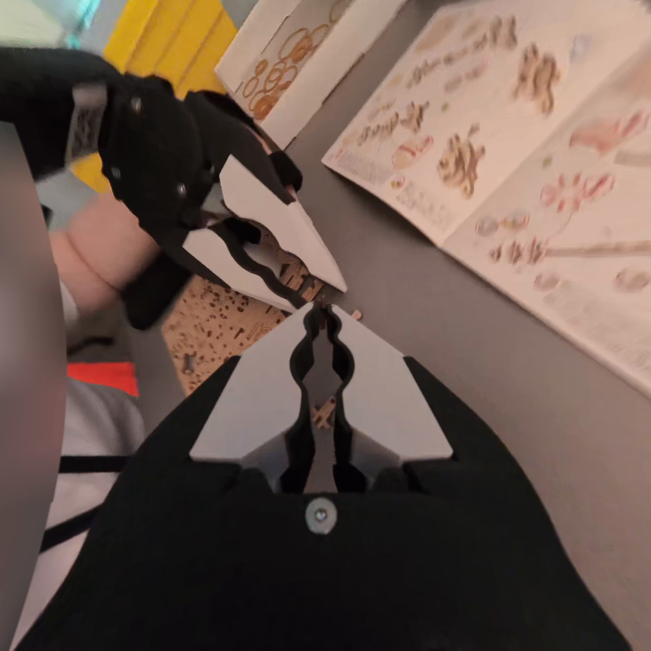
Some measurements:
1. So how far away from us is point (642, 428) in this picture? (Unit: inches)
It's roughly 4.3 in from the lens.
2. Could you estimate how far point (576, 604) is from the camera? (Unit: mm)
It's roughly 43 mm from the lens.
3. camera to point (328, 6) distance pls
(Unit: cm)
Somewhere near 29.6 cm.
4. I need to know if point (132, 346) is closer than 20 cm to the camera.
No
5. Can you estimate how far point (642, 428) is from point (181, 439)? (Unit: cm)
16.7 cm
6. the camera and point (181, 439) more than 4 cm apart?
Yes
